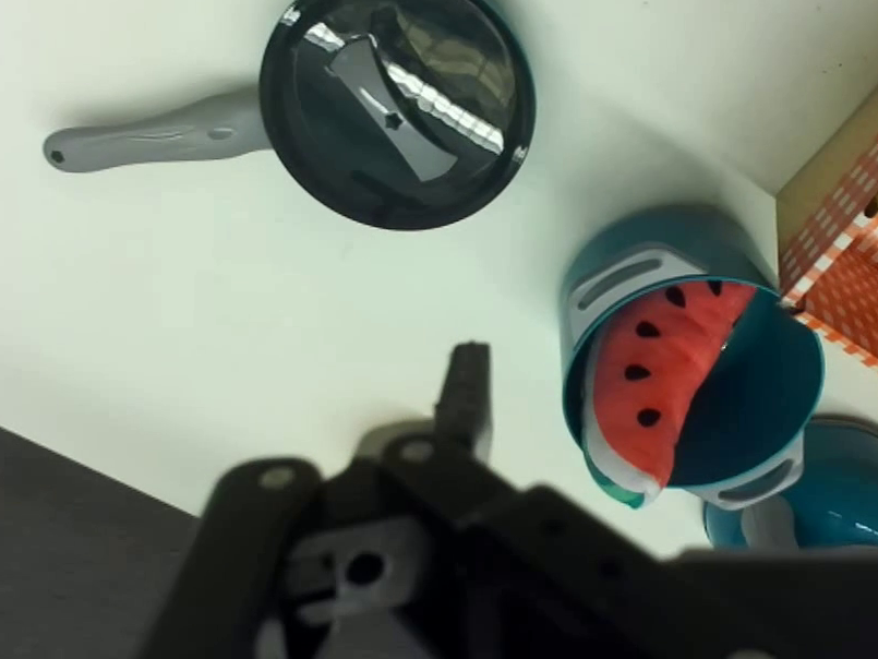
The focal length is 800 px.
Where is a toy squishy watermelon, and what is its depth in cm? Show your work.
Pixel: (659, 346)
Endpoints: (590, 350), (693, 397)
Span in pixels = sqrt((693 - 590)**2 + (397 - 350)**2) = 113 px
Real span ~ 4.7 cm
Distance from the camera = focal length * real span / span in pixels = 800 * 4.7 / 113 = 33.3 cm
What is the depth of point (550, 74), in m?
0.352
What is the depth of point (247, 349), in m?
0.417
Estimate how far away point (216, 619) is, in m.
0.084
